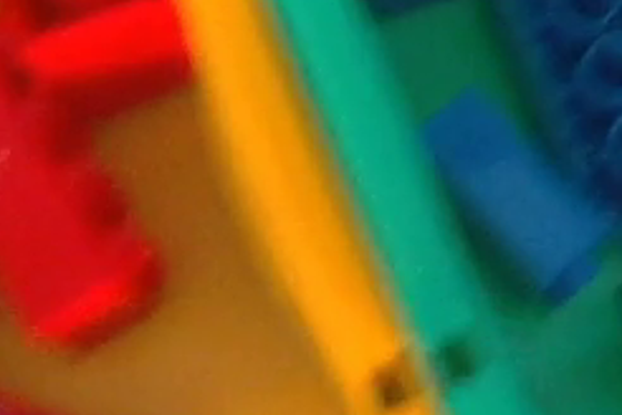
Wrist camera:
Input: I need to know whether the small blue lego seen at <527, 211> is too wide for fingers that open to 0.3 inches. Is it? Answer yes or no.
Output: yes
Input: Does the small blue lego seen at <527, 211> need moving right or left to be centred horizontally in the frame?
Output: left
